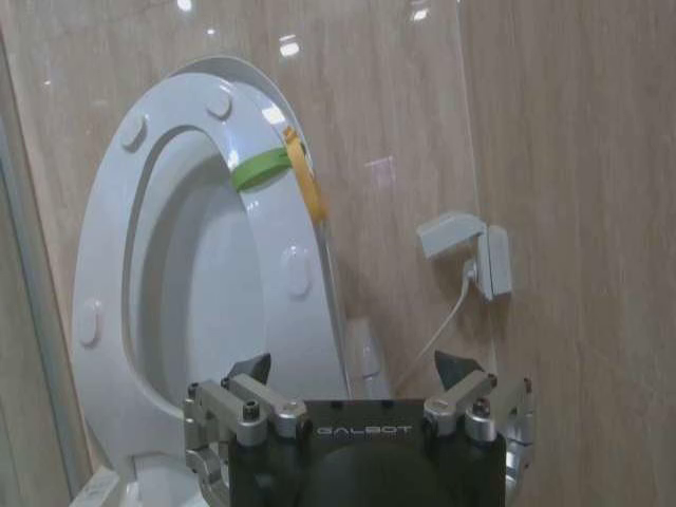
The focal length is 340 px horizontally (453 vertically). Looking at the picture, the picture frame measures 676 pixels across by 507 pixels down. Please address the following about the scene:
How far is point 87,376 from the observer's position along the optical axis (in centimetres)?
47.1

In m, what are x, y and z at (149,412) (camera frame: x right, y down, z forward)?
(-0.261, 0.163, 0.474)

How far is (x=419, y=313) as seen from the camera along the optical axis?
0.814m

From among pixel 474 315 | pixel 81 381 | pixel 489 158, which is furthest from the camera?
pixel 474 315

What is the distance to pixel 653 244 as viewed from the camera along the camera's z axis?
1.021 ft

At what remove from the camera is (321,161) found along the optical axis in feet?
2.681

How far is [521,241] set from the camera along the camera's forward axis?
23.43 inches

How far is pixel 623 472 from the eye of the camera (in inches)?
15.44

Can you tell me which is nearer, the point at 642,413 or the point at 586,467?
the point at 642,413

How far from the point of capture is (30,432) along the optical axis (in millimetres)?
841

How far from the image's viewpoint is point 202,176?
1.775 feet

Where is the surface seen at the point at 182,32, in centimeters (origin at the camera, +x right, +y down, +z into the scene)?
(-37.8, -40.5, 83.2)

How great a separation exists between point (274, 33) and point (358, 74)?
215mm

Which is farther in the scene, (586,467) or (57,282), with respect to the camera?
(57,282)

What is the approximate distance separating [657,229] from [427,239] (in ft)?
1.301

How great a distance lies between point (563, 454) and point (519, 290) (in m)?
0.209

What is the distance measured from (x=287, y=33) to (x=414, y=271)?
51.9 cm

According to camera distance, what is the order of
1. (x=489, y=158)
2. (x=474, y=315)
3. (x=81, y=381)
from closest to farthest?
(x=81, y=381), (x=489, y=158), (x=474, y=315)

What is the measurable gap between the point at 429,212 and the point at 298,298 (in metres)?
0.467

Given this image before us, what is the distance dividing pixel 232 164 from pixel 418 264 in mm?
494

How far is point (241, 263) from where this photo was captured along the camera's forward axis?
0.545 metres

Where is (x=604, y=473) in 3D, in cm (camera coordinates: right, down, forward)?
(33.8, 20.8, 43.1)

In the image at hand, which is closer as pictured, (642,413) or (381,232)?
(642,413)
